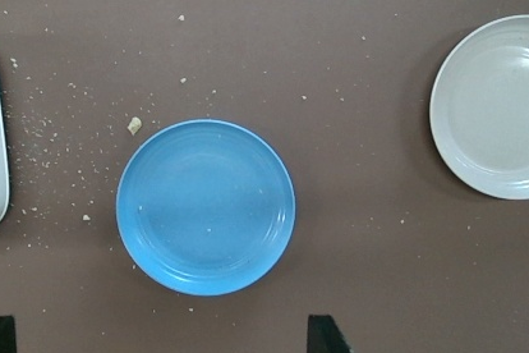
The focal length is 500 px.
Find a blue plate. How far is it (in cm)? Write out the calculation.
Pixel: (206, 197)
Edge pixels: (116, 207), (294, 207)
Apparent size = 294 − 116 = 178 px
Real size ≈ 19.7 cm
Distance from the camera = focal length × real size ÷ apparent size = 500 × 19.7 ÷ 178 = 55.3 cm
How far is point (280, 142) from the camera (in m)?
0.56
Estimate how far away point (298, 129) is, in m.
0.56
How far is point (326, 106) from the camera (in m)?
0.56
